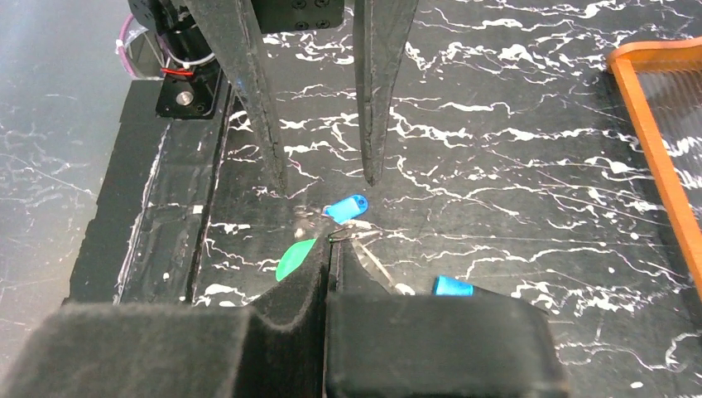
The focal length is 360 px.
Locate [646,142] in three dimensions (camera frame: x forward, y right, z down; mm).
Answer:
(384, 319, -65)

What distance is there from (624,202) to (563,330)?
0.523 ft

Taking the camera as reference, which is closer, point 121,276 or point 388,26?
point 388,26

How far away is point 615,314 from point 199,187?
0.439m

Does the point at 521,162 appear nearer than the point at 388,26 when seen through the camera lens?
No

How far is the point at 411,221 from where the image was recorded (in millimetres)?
374

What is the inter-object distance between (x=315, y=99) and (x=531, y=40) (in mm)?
296

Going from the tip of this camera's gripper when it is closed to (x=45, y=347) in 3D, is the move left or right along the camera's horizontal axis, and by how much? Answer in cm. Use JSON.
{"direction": "left", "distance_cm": 1.9}

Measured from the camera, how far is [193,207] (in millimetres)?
384

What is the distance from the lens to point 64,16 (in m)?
0.496

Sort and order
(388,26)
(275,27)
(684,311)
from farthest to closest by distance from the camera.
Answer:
(684,311) → (275,27) → (388,26)

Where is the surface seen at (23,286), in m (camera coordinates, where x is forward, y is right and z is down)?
(0.353, -0.326, 0.083)

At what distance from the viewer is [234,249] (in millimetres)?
365

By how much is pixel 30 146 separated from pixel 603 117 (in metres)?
0.676

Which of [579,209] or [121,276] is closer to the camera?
[121,276]

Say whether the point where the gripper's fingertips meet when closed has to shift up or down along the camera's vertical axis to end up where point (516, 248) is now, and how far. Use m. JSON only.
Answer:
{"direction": "down", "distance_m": 0.028}

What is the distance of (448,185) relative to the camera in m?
0.389

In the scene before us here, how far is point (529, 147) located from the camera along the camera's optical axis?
0.407 m

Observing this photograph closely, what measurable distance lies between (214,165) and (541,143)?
0.373 metres

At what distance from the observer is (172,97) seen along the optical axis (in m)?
0.433

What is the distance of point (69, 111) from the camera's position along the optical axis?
0.434 m

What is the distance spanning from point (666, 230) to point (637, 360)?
0.458 feet

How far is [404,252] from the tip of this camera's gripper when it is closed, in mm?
223

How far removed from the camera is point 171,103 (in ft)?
1.410

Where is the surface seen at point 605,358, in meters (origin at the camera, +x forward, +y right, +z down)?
(0.322, 0.230, 0.141)

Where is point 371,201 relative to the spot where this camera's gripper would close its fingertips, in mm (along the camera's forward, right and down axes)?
(234, 29, -19)

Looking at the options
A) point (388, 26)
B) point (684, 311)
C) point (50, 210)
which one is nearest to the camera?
point (388, 26)
